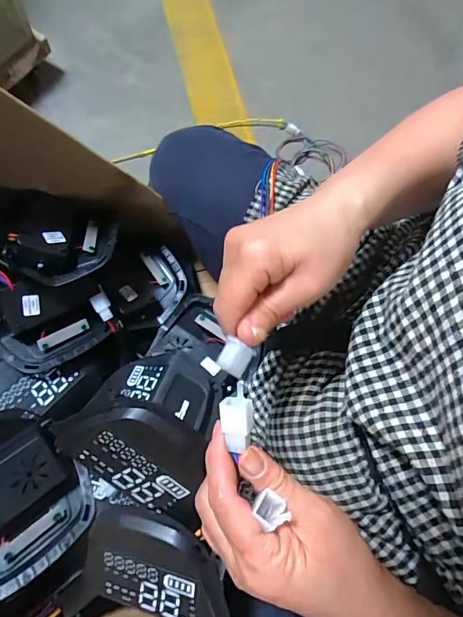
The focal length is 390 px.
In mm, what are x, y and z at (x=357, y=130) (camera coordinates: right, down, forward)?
(593, -849, 1838)

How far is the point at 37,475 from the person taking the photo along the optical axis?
0.349 meters

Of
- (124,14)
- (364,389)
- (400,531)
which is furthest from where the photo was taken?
(124,14)

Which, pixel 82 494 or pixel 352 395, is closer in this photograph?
pixel 352 395

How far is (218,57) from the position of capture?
3.813 feet

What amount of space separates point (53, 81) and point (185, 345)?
930 millimetres

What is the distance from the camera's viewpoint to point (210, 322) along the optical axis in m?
0.458

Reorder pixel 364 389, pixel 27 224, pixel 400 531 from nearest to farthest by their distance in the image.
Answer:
pixel 364 389 → pixel 400 531 → pixel 27 224

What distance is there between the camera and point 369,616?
0.237m

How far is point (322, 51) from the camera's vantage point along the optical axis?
4.515ft

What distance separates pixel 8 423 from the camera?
360mm

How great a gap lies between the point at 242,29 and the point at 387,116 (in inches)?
36.91

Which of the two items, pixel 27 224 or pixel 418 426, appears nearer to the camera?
pixel 418 426

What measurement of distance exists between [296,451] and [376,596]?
0.101 m

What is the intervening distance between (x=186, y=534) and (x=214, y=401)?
0.132 m

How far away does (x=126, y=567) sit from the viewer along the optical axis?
0.312 metres

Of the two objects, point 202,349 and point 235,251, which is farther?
point 202,349

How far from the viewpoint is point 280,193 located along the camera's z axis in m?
0.408

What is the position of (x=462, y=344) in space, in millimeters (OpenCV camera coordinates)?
(119, 18, 216)

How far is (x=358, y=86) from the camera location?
62.67 inches

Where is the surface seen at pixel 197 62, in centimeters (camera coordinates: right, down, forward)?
(-10.6, -76.4, 114.2)

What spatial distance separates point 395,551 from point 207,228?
333 mm

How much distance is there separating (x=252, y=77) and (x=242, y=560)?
57.78 inches
